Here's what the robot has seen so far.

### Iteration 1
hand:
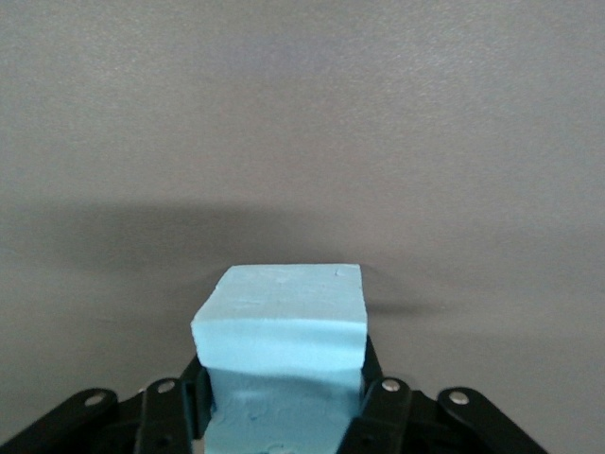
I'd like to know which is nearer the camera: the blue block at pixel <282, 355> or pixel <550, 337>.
blue block at pixel <282, 355>
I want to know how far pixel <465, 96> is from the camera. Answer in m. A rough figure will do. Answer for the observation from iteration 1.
0.17
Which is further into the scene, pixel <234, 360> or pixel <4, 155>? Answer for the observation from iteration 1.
pixel <4, 155>

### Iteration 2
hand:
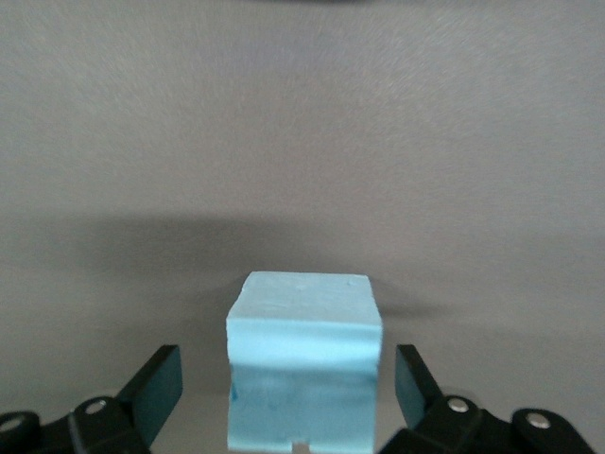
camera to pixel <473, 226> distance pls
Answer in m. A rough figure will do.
0.19
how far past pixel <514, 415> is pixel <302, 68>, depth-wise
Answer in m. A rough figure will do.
0.08
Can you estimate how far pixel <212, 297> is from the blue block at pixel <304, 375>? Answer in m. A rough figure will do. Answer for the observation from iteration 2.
0.08
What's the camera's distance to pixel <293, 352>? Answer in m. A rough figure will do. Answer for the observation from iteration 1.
0.12
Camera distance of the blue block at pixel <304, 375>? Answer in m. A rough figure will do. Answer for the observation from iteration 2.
0.14
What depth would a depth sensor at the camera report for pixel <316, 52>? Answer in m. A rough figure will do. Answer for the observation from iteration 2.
0.18
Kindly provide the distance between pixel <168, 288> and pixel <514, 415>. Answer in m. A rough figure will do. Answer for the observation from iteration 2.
0.17
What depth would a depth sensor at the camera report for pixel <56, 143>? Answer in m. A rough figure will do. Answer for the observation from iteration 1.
0.17
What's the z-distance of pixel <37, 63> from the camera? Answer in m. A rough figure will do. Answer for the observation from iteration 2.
0.18
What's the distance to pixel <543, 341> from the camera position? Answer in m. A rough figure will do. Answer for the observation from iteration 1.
0.19
